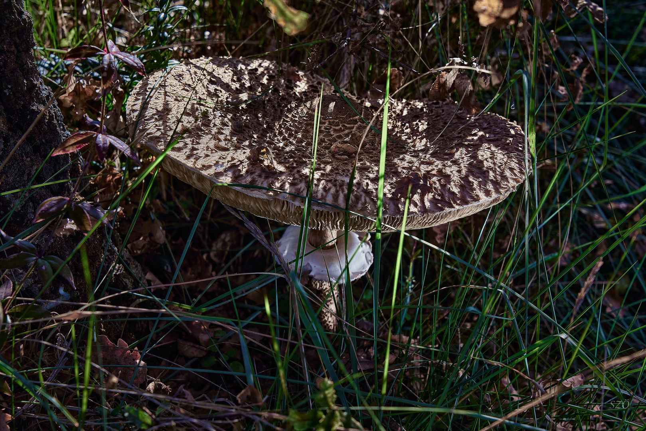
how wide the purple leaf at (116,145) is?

1.2cm

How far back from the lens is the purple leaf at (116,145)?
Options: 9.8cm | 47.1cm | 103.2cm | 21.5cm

21.5cm

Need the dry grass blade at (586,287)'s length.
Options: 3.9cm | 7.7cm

3.9cm

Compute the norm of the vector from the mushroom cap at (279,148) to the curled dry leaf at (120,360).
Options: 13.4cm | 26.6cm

13.4cm

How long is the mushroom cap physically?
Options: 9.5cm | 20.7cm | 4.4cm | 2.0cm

20.7cm

